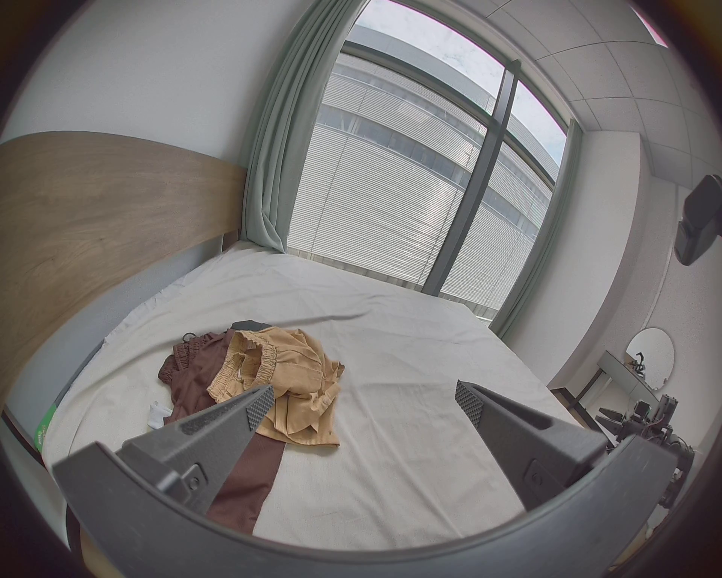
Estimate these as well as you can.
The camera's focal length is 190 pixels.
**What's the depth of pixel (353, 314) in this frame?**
About 34.0in.

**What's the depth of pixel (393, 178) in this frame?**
About 50.6in.

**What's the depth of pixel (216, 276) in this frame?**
About 27.8in.

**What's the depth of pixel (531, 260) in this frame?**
About 61.8in.

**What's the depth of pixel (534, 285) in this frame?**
About 63.2in.

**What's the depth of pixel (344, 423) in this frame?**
About 15.8in.

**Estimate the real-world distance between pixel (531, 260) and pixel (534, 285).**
About 10.4in.

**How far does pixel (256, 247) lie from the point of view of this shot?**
About 45.0in.

